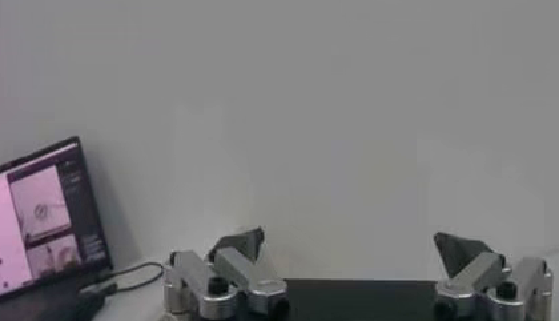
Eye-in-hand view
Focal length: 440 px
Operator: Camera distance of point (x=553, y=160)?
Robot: It's 62.2 centimeters away.
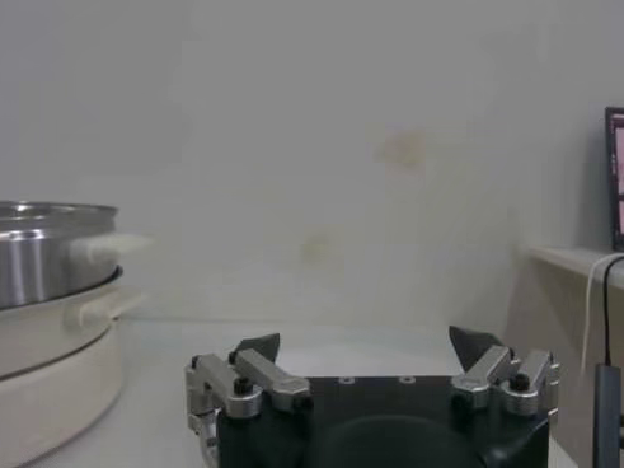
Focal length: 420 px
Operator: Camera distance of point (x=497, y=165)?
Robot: It's 74.3 centimeters away.
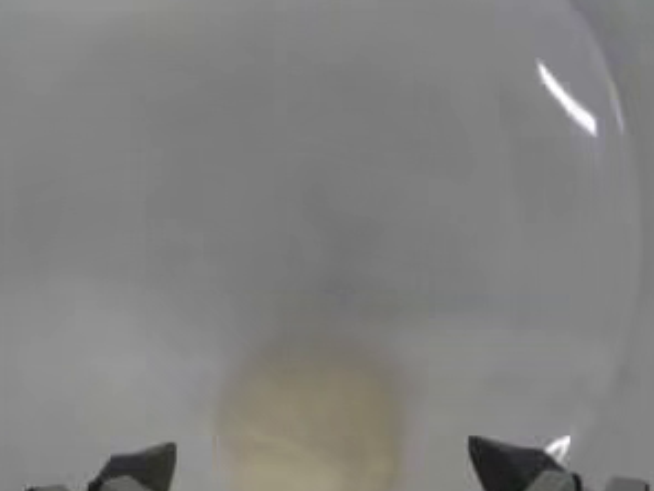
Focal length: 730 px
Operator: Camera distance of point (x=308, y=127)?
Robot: It's 31.0 centimeters away.
